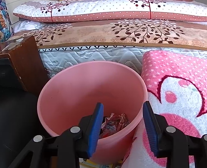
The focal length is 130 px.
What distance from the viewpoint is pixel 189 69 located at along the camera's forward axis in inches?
12.12

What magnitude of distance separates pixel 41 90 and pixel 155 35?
0.609 meters

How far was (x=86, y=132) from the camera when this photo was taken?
85mm

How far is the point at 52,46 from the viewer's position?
22.55 inches

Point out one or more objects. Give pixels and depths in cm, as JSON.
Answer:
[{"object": "dark wooden nightstand", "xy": [24, 60], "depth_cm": 47.6}, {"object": "yellow book", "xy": [101, 167], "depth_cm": 33.4}, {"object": "bed", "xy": [133, 35], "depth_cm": 52.3}, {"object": "pink waste bin", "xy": [64, 93], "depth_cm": 32.4}]

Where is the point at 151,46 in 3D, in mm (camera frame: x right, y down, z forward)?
(203, -160, 504)

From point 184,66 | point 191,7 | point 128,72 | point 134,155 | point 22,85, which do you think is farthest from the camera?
point 191,7

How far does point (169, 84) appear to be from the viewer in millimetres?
273

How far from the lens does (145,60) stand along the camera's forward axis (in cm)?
36.0

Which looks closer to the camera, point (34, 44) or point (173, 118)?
point (173, 118)

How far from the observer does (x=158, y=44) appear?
19.37 inches

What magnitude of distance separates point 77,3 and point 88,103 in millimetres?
632

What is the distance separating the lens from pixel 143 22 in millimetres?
623

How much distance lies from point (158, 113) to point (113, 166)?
239 millimetres

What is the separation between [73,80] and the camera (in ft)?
1.098

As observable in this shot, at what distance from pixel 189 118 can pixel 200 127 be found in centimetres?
3.1

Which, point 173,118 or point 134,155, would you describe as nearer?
point 134,155

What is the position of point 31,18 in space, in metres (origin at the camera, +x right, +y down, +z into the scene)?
(-0.523, -0.435, 0.716)
